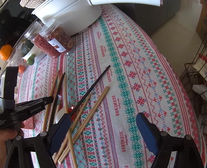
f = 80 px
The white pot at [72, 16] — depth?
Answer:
It's 22.0 cm away.
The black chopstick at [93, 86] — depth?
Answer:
It's 20.3 cm away.
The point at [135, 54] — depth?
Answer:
It's 20.2 cm away.
